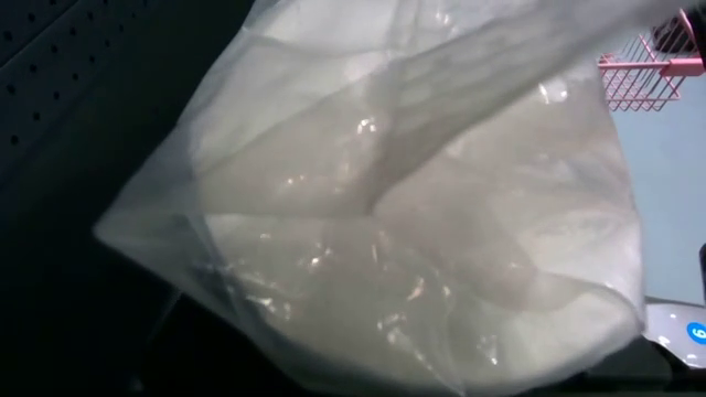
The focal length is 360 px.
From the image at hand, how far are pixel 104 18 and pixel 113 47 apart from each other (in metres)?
0.026

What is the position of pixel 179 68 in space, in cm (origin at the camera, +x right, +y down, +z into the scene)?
(-16.1, -12.4, 33.7)

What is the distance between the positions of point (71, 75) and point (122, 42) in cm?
6.7

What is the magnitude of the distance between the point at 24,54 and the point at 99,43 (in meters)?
0.068

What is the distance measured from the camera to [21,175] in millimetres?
261

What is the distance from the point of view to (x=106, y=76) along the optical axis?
32.7 cm

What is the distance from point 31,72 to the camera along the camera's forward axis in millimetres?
281

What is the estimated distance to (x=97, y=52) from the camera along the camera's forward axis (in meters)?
0.326

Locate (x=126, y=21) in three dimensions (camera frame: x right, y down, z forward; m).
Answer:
(-0.222, -0.177, 0.355)

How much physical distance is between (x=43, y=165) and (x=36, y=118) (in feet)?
0.146

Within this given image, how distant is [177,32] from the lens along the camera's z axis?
0.366 metres

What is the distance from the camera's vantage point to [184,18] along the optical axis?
0.380 metres

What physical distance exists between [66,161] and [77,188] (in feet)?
0.094

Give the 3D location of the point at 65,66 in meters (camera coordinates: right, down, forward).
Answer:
(-0.238, -0.112, 0.300)

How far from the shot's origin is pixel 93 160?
27.7 centimetres

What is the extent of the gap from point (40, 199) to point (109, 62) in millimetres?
153

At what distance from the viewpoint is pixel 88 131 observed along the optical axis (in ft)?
0.953

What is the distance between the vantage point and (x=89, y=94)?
0.313 m
